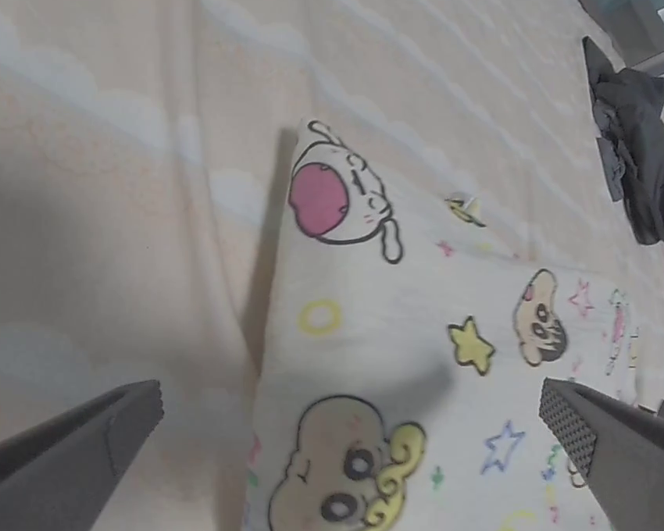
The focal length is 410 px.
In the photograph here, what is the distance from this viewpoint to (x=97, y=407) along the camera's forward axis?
7.8 centimetres

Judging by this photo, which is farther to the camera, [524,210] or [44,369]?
[524,210]

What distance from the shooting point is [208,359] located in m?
0.12

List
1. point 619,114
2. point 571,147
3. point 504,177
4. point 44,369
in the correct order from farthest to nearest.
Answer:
point 619,114 > point 571,147 > point 504,177 > point 44,369

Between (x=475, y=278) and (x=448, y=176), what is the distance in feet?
0.34

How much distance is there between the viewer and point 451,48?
0.28 m

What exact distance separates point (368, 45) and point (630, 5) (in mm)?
2009

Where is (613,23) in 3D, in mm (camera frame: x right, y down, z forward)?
(1298, -1056, 1373)

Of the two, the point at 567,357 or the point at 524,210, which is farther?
the point at 524,210

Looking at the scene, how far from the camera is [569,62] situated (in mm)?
564

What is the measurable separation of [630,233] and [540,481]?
56.3 cm

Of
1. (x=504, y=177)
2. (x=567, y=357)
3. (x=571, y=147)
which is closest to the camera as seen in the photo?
(x=567, y=357)

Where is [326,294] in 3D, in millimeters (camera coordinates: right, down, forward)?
(-2, 8, 114)

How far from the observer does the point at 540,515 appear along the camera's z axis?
154 mm

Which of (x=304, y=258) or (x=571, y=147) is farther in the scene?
(x=571, y=147)

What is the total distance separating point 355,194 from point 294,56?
0.286 ft

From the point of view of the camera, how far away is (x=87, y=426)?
7.0 cm

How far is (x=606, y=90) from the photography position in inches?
23.57

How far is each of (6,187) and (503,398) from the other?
171 millimetres

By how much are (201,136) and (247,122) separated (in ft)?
0.07

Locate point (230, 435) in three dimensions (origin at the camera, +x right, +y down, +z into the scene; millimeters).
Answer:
(-31, 53, 123)

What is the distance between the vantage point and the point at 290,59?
166 millimetres

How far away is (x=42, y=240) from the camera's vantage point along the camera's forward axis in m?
0.10
